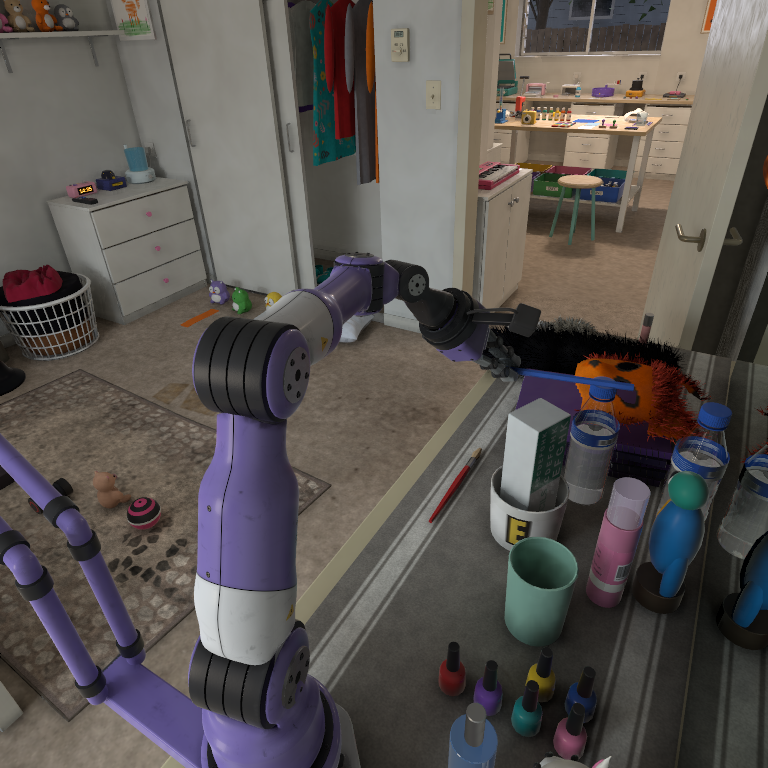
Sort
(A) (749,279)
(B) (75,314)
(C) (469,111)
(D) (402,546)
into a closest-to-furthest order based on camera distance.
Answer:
(D) (402,546), (A) (749,279), (C) (469,111), (B) (75,314)

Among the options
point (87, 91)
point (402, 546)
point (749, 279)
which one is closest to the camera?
point (402, 546)

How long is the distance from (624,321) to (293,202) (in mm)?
2034

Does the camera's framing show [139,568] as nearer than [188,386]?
Yes

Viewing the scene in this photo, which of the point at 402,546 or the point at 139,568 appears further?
the point at 139,568

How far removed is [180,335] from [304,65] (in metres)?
1.68

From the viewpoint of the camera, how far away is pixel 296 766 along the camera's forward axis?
0.44 metres

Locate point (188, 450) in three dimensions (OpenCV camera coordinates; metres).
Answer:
(-0.811, 0.276, 2.312)

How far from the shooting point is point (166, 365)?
2934 mm

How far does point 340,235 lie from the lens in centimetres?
404.7

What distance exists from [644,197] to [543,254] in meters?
2.00

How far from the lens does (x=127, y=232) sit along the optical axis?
3.21 metres

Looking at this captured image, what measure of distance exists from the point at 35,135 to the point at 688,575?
3.62 metres

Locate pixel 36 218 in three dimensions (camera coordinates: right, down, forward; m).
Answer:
(-1.958, -0.932, 3.140)

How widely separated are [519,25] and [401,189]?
16.787 feet

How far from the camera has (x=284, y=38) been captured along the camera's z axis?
2.80m

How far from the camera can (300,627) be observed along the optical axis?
1.409ft

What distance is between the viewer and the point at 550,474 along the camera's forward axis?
28.56 inches

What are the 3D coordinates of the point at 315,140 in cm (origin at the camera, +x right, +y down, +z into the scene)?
(-39.2, -139.3, 318.9)

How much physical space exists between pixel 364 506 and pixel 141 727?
1.52m

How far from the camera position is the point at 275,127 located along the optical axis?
301.6 centimetres

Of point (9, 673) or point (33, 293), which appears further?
point (33, 293)

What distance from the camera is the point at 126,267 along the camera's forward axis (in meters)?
3.26
